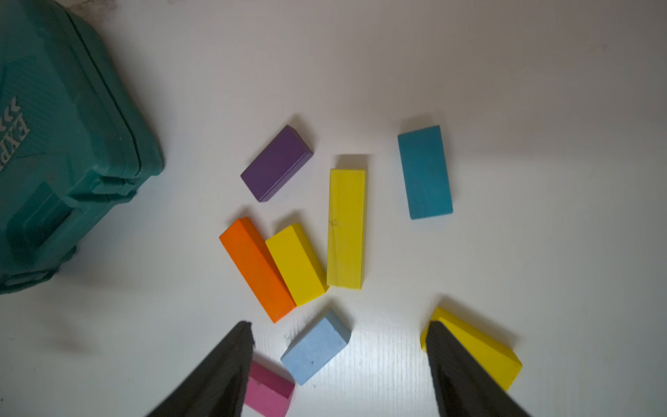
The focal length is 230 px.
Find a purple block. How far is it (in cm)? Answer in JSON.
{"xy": [276, 163], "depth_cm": 19.8}
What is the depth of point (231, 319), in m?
0.229
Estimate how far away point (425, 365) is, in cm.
19.1
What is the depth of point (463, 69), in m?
0.175
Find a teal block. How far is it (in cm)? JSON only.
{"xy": [425, 172], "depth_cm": 17.1}
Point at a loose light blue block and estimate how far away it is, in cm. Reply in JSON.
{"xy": [316, 346], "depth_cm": 20.1}
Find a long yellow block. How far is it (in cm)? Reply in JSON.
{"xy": [346, 228], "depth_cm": 18.8}
